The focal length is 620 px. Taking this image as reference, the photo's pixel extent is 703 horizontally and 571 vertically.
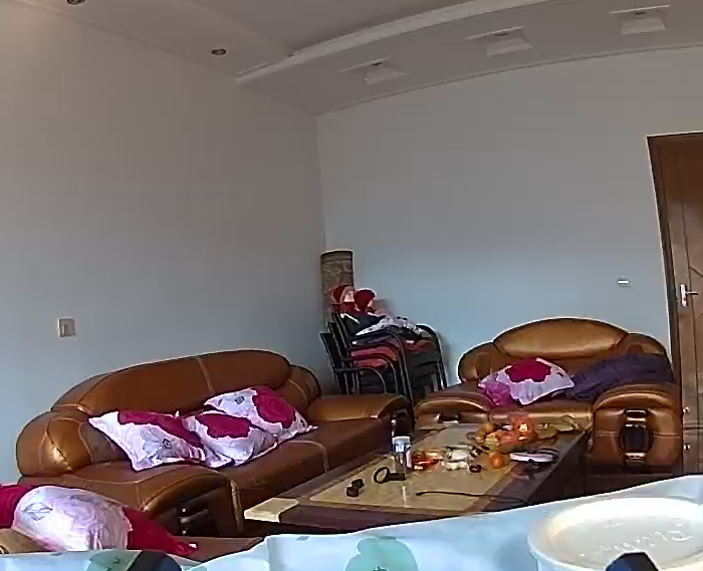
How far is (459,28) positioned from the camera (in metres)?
3.821

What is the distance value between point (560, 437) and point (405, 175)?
3047 millimetres

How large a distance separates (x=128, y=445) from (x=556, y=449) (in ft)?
5.588

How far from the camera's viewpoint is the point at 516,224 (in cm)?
444.4

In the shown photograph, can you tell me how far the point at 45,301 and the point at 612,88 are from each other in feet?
13.088

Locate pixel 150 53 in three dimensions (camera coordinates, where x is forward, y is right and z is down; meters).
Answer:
(3.627, -1.283, -1.522)

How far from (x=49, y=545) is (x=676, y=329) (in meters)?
4.035

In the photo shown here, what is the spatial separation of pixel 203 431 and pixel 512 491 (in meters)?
1.546

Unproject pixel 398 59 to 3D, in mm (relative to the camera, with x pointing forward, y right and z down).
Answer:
(4295, 316, -1662)

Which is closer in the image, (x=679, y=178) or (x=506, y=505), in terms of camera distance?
(x=506, y=505)

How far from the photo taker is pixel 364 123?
506.5cm

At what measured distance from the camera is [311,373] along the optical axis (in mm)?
4147

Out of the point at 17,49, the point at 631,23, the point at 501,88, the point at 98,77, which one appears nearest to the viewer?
the point at 17,49

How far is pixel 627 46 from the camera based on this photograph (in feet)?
13.193

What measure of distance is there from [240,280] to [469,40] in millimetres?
2273

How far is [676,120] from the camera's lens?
3956 millimetres

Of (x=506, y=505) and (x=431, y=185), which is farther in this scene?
(x=431, y=185)

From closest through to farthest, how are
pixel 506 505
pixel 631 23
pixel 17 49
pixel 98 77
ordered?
pixel 506 505 < pixel 17 49 < pixel 98 77 < pixel 631 23

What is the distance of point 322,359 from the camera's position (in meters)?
4.732

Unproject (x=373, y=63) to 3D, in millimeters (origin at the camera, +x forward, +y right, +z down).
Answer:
(4338, 138, -1641)

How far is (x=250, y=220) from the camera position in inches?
170.50

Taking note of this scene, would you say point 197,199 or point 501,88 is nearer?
point 197,199

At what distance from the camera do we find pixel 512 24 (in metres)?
3.772
